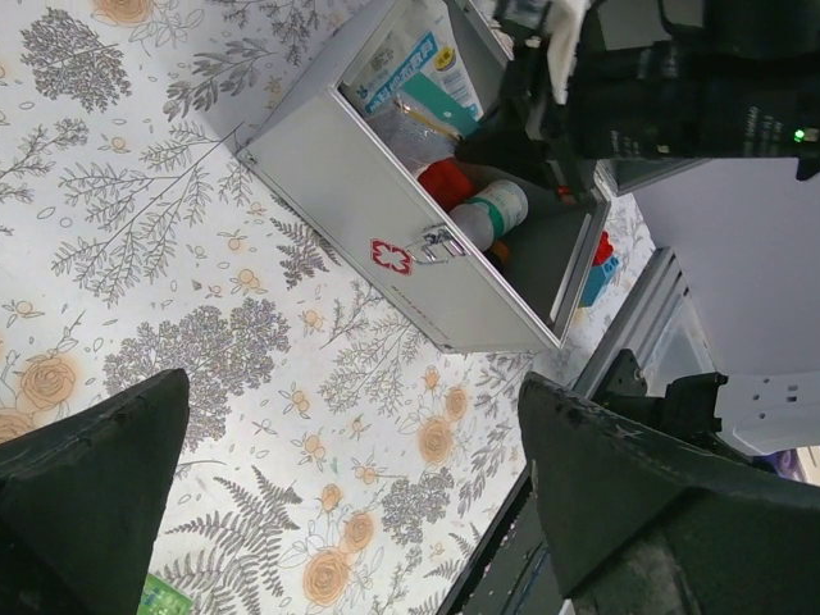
Prompt: Could you tell me how far to the left or right the small white bottle at [487, 217] is from the fingers?
a) 11.3cm right b) 11.3cm left
Response: a)

Prompt: Forward distance along the tool axis, fingertips to the small white bottle at [487, 217]?
a) 58.7cm b) 28.2cm c) 6.5cm d) 13.6cm
Response: b)

